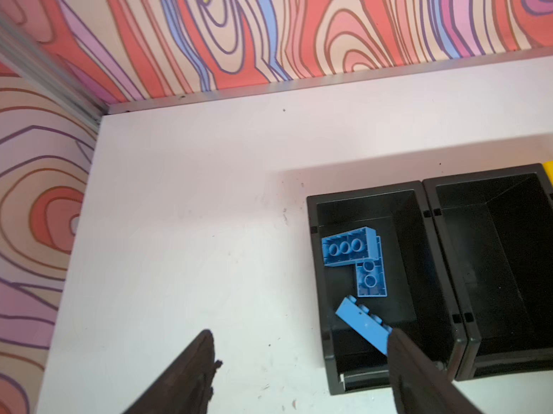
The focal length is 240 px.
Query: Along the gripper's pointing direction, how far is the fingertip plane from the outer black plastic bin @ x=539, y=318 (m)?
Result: About 0.113 metres
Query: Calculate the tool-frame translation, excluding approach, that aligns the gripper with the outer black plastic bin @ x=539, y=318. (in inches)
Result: Right by 10.0 inches; down by 4.9 inches
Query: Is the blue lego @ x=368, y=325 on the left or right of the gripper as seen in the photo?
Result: Right
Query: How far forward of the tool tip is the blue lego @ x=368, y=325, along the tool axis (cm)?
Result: About 10.8 centimetres
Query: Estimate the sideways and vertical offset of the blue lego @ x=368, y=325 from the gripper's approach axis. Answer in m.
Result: Right by 0.072 metres; down by 0.124 metres
